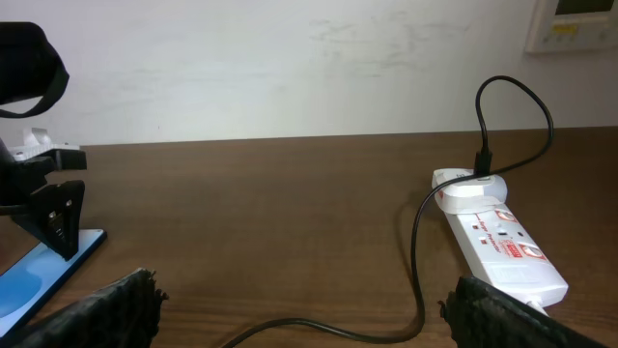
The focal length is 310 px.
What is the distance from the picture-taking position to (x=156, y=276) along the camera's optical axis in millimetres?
328

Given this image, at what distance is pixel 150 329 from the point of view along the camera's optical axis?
9.1 centimetres

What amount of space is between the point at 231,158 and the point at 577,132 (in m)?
0.636

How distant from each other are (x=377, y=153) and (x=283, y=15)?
0.924 feet

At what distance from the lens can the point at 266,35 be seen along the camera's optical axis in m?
0.541

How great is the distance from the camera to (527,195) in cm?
41.0

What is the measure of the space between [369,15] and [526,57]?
0.929 feet

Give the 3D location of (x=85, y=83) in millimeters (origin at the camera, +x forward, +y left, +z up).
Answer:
(602, 428, 173)

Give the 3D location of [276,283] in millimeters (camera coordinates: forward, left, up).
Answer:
(311, 29, -110)

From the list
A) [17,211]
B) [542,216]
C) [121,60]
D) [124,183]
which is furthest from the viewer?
[121,60]

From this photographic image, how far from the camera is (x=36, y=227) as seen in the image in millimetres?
275

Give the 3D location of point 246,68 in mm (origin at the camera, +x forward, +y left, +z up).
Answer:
(570, 108, 191)

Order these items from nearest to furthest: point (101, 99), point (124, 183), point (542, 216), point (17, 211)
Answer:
point (17, 211) < point (542, 216) < point (124, 183) < point (101, 99)

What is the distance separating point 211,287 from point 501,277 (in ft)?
0.874

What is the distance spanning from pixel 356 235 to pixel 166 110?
18.32 inches

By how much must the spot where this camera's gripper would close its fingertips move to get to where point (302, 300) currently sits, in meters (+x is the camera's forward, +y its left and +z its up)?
(0.197, 0.003, -0.084)

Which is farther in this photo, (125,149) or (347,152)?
(125,149)

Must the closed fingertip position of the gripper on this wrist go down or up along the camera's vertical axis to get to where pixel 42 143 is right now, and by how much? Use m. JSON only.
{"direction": "up", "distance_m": 0.068}

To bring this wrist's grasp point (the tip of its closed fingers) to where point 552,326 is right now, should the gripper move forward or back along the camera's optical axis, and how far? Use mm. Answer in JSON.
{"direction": "back", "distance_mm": 33}

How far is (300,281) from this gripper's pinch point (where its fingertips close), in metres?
0.227

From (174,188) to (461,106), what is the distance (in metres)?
0.525

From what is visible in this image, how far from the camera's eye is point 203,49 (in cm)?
55.9

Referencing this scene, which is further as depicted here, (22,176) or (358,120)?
(358,120)

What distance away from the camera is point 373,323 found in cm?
26.6

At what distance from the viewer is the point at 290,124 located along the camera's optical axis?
2.029 feet

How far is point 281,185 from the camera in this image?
0.475 m
